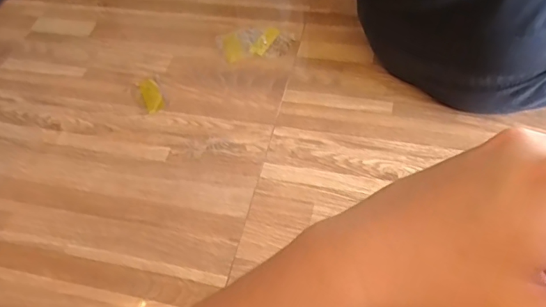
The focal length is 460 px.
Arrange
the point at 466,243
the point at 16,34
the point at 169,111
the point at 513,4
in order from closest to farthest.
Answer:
the point at 466,243
the point at 513,4
the point at 169,111
the point at 16,34

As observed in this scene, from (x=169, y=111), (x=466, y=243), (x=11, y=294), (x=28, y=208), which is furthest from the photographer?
(x=169, y=111)

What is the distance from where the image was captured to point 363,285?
7.42 inches

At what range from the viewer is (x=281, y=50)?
2.879ft

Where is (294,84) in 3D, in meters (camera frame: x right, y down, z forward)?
(0.039, -0.125, 0.834)

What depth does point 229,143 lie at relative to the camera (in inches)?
30.34

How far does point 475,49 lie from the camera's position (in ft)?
2.025

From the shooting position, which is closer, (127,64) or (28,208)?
(28,208)

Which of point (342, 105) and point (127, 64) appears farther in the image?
point (127, 64)

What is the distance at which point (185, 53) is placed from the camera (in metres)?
0.912

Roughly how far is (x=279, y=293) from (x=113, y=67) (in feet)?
2.599

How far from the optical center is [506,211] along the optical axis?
17.6 centimetres

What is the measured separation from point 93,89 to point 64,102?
0.187 ft

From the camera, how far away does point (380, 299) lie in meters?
0.188

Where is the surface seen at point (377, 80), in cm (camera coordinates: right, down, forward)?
(18.4, -12.8, 81.3)

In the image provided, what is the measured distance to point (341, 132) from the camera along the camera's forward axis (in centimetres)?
76.9

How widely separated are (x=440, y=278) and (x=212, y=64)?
0.758m

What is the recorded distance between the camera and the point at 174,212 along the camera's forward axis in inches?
27.69

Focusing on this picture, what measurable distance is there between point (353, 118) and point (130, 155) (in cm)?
38.1

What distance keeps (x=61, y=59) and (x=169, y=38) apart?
0.219 m

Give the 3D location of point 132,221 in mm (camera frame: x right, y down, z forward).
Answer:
(-215, 104, 705)

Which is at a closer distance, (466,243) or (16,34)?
(466,243)

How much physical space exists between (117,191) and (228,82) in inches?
11.00
